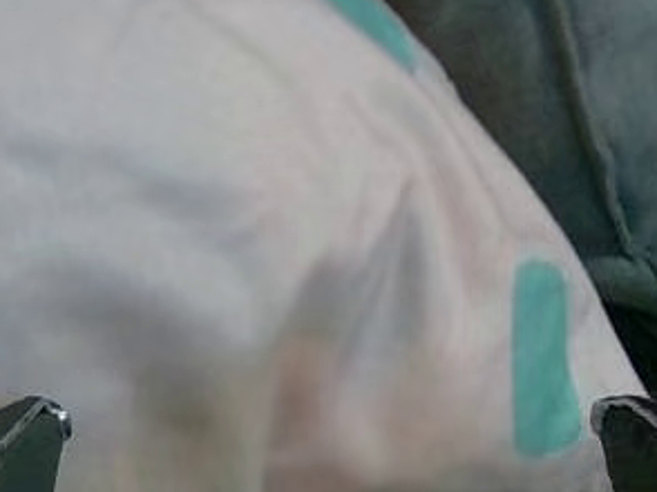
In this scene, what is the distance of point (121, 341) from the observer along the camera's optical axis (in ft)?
0.383

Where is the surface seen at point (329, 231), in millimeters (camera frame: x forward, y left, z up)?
(145, 0, 2)

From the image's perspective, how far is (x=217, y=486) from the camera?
0.137 m

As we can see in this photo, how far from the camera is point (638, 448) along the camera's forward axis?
103 millimetres

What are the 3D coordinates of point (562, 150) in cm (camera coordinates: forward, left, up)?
(26.1, -6.5, 2.6)

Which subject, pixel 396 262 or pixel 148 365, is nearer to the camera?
pixel 148 365

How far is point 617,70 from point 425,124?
93 mm

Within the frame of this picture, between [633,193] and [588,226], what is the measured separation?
1.5 centimetres

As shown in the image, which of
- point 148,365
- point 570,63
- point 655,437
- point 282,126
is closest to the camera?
point 655,437

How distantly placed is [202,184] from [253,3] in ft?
0.146

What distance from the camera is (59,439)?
10.7 centimetres

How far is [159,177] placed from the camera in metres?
0.122

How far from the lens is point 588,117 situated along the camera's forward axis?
25.7 cm

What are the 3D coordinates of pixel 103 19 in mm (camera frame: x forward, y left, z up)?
(127, 31, 31)

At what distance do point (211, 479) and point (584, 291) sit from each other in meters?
0.123

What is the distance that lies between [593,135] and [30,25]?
0.180 meters

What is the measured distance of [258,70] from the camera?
0.147m

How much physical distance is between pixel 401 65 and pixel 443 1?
0.188 ft

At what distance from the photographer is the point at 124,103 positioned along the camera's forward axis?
0.122 metres

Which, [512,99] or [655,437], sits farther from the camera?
[512,99]

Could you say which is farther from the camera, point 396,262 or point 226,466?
point 396,262

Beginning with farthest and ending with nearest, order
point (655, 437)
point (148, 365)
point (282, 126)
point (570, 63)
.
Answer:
point (570, 63) → point (282, 126) → point (148, 365) → point (655, 437)

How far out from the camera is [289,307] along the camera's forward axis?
13.7cm
